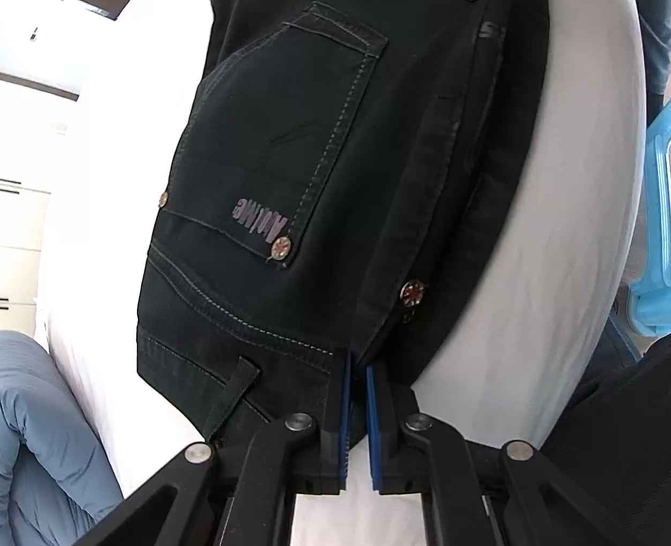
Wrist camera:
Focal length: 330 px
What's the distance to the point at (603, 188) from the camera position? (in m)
The z-distance from the camera to the point at (603, 188) is 0.086 m.
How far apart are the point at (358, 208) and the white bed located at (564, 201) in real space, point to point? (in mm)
The actual distance between the point at (358, 208) and the white bed located at (564, 201) is close to 75 mm.
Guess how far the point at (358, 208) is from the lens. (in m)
The range from the camera to the point at (358, 208) is 0.115 m.
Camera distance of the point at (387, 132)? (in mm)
The point at (387, 132) lies at roughly 108 mm from the camera.
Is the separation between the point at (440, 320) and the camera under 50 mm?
no
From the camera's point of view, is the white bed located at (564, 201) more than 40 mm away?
yes
